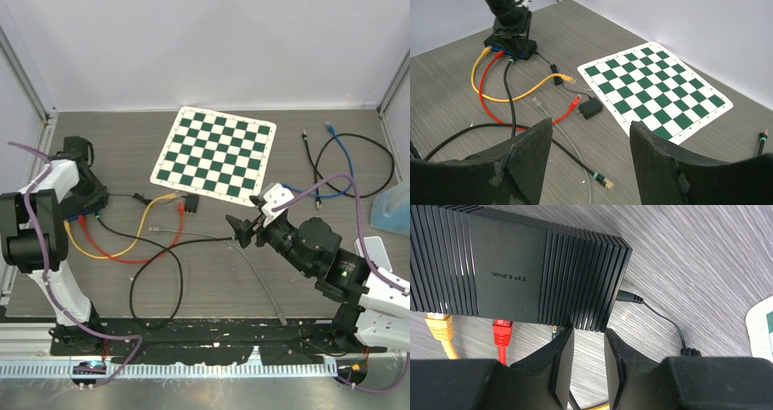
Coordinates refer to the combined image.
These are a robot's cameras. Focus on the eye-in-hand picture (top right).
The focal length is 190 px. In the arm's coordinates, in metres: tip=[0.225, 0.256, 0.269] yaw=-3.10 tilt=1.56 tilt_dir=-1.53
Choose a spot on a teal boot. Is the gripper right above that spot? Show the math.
Teal boot: at (603, 181)
Spot straight below the gripper: (581, 197)
Offset right in the image ≈ 0.043 m
Offset up in the image ≈ 0.029 m
Image right, in the arm's axes = (cos(yaw), sin(yaw)) = (cos(-3.10), sin(-3.10)) = (-0.999, -0.042)
Image up, in the arm's axes = (-sin(yaw), cos(yaw)) = (0.042, -0.999)
Move = offset right × image right + offset up × image up = 0.043 × (-0.999, -0.042) + 0.029 × (0.042, -0.999) = (-0.042, -0.031) m
New position = tip + move = (0.225, 0.256) + (-0.042, -0.031) = (0.183, 0.225) m
Distance to move = √((-0.042)² + (-0.031)²) = 0.052 m
Lined up (within 0.02 m)? 0.052 ≥ 0.02, so no
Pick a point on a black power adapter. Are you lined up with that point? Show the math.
Black power adapter: at (589, 108)
Spot straight below the gripper: (581, 197)
Offset right in the image ≈ 0.012 m
Offset up in the image ≈ 0.193 m
Image right, in the arm's axes = (cos(yaw), sin(yaw)) = (cos(-3.10), sin(-3.10)) = (-0.999, -0.042)
Image up, in the arm's axes = (-sin(yaw), cos(yaw)) = (0.042, -0.999)
Move = offset right × image right + offset up × image up = 0.012 × (-0.999, -0.042) + 0.193 × (0.042, -0.999) = (-0.004, -0.193) m
New position = tip + move = (0.225, 0.256) + (-0.004, -0.193) = (0.221, 0.063) m
Distance to move = √((-0.004)² + (-0.193)²) = 0.193 m
Lined up (within 0.02 m)? 0.193 ≥ 0.02, so no
